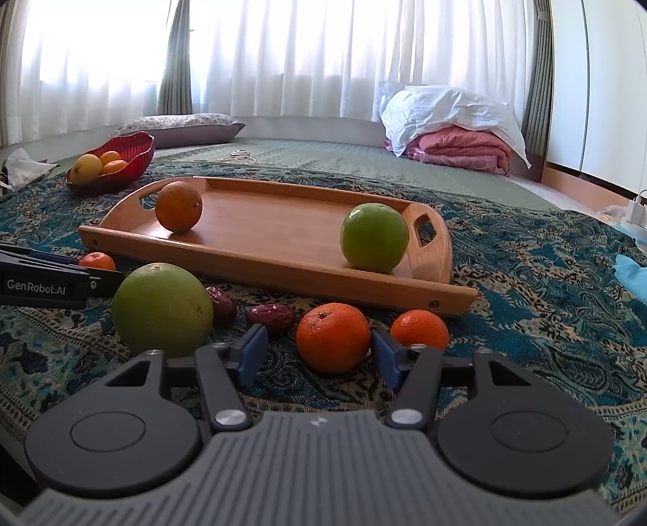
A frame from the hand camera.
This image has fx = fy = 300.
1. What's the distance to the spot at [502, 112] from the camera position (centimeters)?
116.8 centimeters
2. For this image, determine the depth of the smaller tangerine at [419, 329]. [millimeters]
159 millimeters
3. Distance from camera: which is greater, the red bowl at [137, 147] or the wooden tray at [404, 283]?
The red bowl
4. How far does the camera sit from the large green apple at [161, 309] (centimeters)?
13.0 centimeters
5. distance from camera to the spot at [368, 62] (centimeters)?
143.4 centimeters
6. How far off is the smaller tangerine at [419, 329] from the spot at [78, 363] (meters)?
0.202 meters
